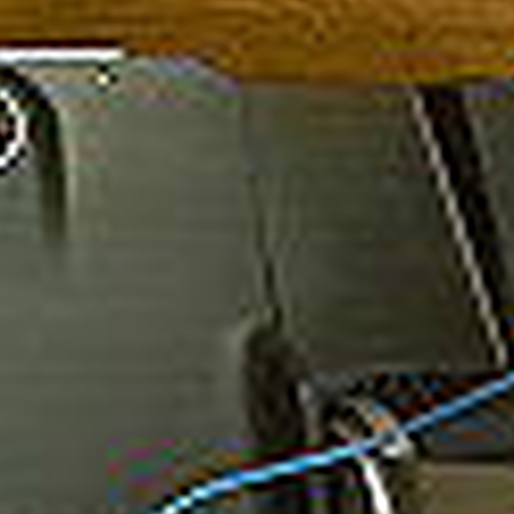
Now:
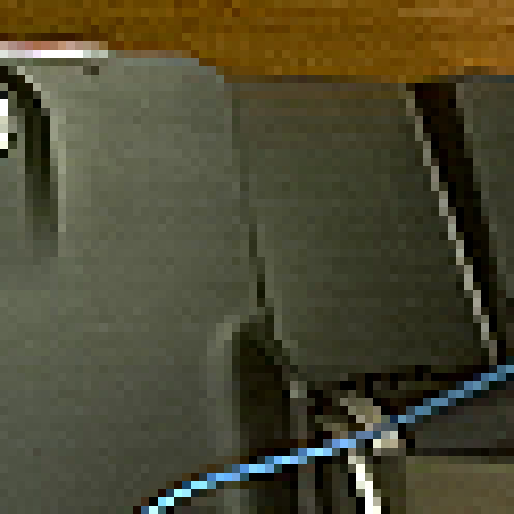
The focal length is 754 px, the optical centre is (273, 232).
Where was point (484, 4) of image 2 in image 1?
[492, 8]
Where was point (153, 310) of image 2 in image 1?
[163, 316]
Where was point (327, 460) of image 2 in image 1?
[336, 467]
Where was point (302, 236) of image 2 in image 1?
[311, 240]
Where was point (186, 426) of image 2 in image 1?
[197, 432]
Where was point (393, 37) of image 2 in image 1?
[400, 37]
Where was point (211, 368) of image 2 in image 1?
[221, 374]
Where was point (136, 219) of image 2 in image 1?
[147, 225]
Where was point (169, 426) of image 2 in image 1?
[180, 432]
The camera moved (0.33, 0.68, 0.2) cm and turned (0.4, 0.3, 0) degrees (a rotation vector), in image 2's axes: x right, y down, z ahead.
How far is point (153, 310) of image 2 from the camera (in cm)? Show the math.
Same point in image 1: (163, 316)
Lens distortion: small
Corrected for the turn = (163, 316) rotated by (-0.4, -0.3, 0) degrees = (159, 321)
Parallax in y = 321 − 310 = 11 px
Pixels from centre = 321 − 232 = 89 px
Depth = (focal length × move down − pixels from centre × move ahead) ÷ parallax = (754 × 0.68 − 89 × 0.2) ÷ 11 = (512.72 − 17.8) ÷ 11 = 494.92 ÷ 11 = 45.0 cm
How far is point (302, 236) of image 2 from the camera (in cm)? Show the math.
Same point in image 1: (311, 240)
Lens distortion: small
Corrected for the turn = (311, 240) rotated by (-0.4, -0.3, 0) degrees = (307, 245)
Parallax in y = 245 − 236 = 9 px, too small to triangulate
Depth ≈ 54.7 cm
